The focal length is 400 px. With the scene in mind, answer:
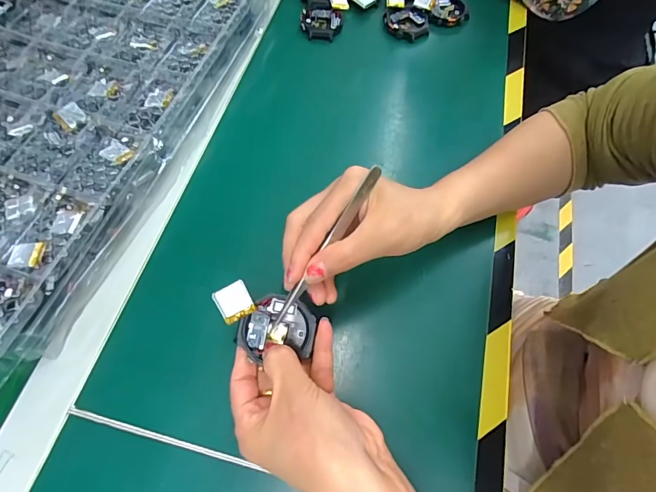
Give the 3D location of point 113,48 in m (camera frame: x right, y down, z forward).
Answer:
(-0.217, -0.199, 0.401)

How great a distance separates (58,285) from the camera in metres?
0.286

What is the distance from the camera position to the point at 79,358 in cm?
30.4

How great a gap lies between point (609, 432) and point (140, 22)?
20.73 inches

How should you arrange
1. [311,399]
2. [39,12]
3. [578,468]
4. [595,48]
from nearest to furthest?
[311,399] < [578,468] < [39,12] < [595,48]

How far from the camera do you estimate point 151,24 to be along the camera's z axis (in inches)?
16.24

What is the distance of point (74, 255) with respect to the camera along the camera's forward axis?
295 millimetres

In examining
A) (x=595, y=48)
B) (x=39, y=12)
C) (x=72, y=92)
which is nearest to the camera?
(x=72, y=92)

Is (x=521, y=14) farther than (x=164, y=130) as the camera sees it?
Yes

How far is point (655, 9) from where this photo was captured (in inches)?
21.86

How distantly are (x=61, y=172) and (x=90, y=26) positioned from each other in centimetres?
19.2

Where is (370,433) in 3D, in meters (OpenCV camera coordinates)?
(0.025, 0.108, 0.229)

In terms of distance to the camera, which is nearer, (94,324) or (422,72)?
(94,324)

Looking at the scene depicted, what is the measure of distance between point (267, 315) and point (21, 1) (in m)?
0.451

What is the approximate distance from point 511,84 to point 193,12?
35.6 centimetres

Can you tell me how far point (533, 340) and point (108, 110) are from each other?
0.478 meters

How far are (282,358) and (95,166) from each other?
0.779 ft

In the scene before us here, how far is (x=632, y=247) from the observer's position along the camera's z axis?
1.159 meters

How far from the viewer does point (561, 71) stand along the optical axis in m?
0.637

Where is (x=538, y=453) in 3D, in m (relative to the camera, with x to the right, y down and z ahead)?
(0.186, 0.183, 0.350)

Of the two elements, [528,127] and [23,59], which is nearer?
[528,127]

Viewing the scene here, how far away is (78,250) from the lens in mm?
297

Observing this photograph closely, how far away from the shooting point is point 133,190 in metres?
0.342
